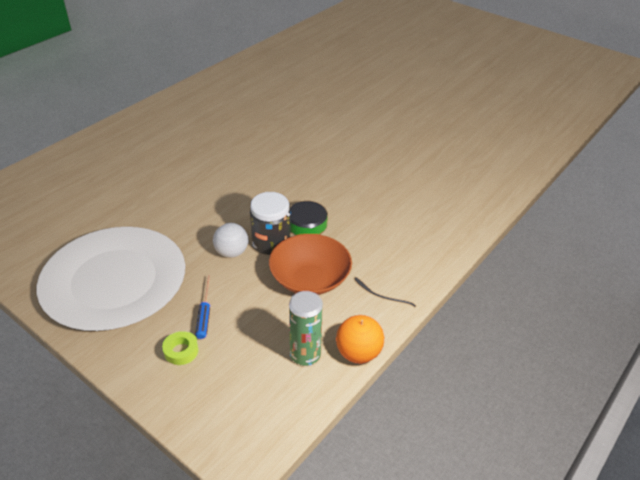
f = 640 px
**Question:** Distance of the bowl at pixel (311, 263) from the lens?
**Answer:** 1.24 metres

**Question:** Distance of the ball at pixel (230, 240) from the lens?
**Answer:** 1.21 metres

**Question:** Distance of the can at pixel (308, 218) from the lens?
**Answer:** 1.29 metres

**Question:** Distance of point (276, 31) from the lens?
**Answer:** 3.94 metres

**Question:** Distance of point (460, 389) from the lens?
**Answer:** 2.04 metres

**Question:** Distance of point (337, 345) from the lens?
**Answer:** 1.05 metres

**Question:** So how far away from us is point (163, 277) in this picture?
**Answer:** 1.20 metres

